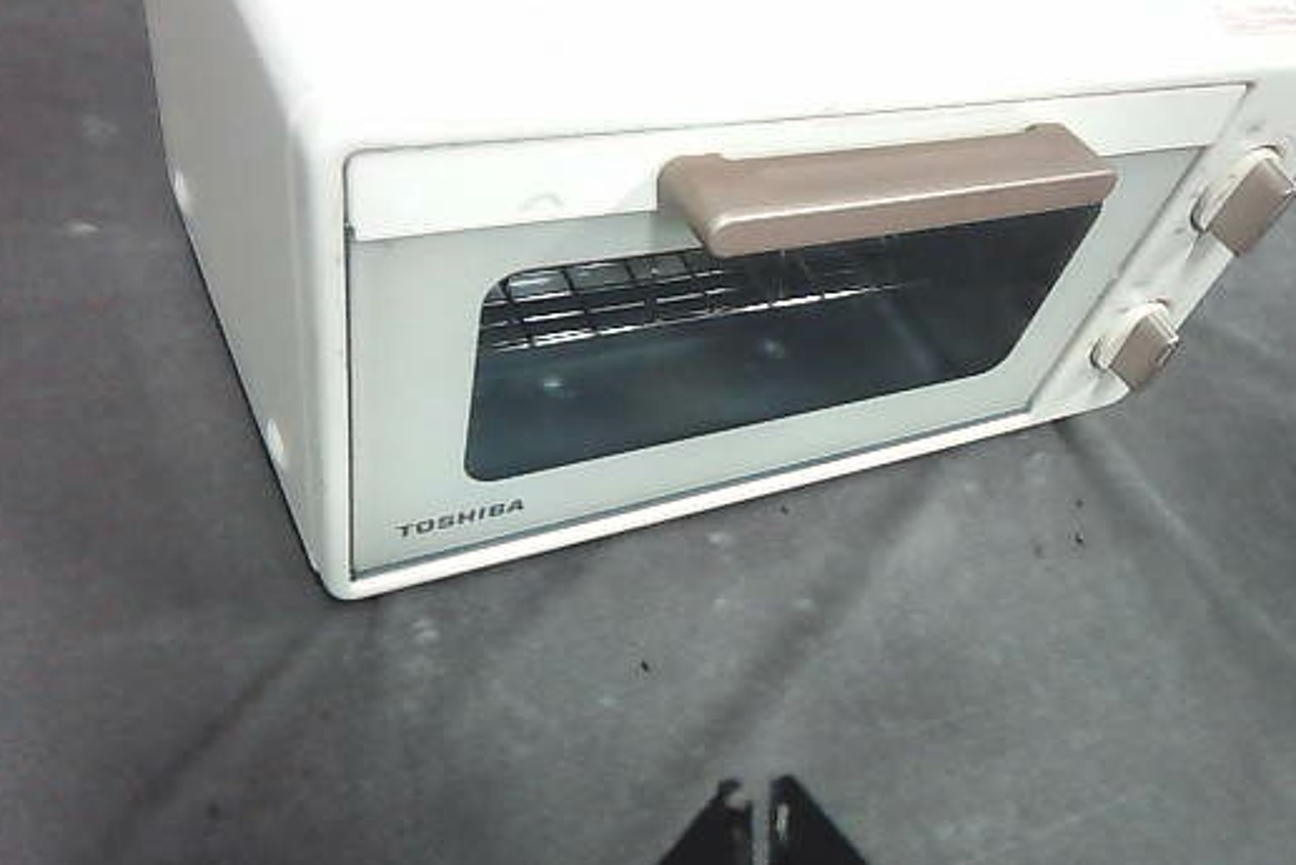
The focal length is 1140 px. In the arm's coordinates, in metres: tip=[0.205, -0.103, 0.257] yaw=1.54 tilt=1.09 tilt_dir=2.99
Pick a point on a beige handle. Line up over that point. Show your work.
Beige handle: at (748, 206)
Spot straight below the gripper: below the image
Gap right in the image ≈ 0.005 m
Gap up in the image ≈ 0.171 m
Image right, in the arm's axes = (cos(yaw), sin(yaw)) = (cos(1.54), sin(1.54)) = (0.031, 1.000)
Image up, in the arm's axes = (-sin(yaw), cos(yaw)) = (-1.000, 0.031)
Move = gap right * image right + gap up * image up = 0.005 * (0.031, 1.000) + 0.171 * (-1.000, 0.031) = (-0.171, 0.010) m
Target = tip + move = (0.205, -0.103) + (-0.171, 0.010) = (0.034, -0.093) m
Length of the move = sqrt((-0.171)^2 + 0.010^2) = 0.171 m
Lined up before moving (within 0.02 m)? 0.171 >= 0.02, so no
